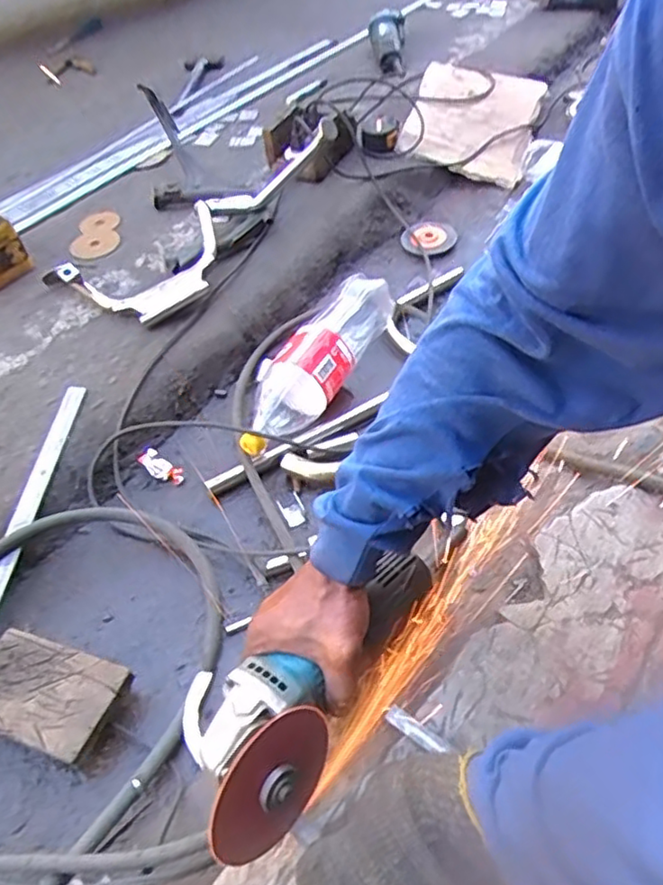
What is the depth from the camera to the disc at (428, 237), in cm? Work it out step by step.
Opposite edges: (400, 237), (457, 240)
Physical span across the line of sight ≈ 10.3 cm
Span in the image = sqrt((457 - 400)^2 + (240 - 237)^2) = 57 px
Focal length ≈ 630 px
Depth = focal length * physical span / span in the image = 630 * 10.3 / 57 = 113.8 cm
